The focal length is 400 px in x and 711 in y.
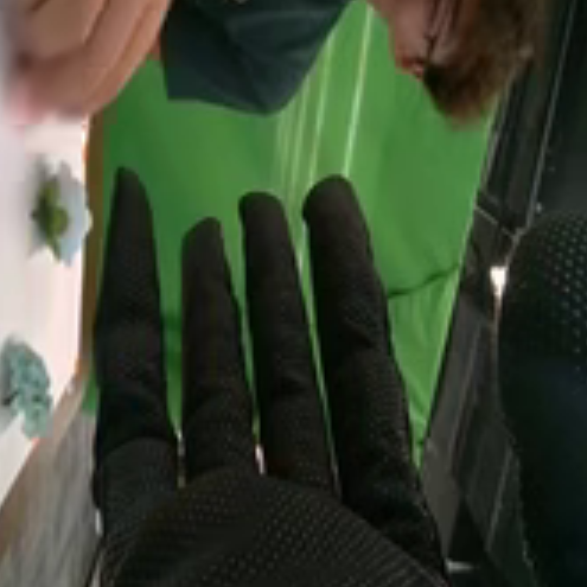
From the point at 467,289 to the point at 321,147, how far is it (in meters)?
1.936

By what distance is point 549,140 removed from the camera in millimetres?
2691

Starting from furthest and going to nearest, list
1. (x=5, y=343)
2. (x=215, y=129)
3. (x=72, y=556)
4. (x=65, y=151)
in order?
(x=72, y=556) > (x=215, y=129) > (x=65, y=151) > (x=5, y=343)

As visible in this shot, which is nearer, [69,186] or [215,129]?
[69,186]

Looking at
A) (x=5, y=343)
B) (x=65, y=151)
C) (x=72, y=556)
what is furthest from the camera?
(x=72, y=556)

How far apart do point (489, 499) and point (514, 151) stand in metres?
1.364

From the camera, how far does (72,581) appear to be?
258.3cm

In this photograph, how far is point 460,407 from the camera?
9.673 feet

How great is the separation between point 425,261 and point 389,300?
15.3cm

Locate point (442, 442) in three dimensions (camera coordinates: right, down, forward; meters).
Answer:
(1.096, 0.623, 3.086)

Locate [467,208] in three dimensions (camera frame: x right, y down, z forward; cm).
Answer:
(63.6, -17.7, 154.0)

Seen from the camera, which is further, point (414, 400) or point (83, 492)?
point (83, 492)

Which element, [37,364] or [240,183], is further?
[240,183]

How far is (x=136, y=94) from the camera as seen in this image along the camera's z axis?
4.446ft

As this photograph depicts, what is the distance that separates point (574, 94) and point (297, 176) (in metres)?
2.058

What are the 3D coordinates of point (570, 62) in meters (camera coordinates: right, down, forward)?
(1.697, -0.802, 2.622)

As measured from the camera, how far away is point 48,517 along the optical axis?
2051 millimetres

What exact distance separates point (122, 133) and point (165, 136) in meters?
0.151

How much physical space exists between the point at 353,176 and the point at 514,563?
1.771 m

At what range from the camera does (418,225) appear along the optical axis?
1.523 metres

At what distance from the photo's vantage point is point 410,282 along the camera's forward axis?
154.1 centimetres

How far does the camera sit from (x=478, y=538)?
2919 mm

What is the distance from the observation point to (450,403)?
10.037 feet
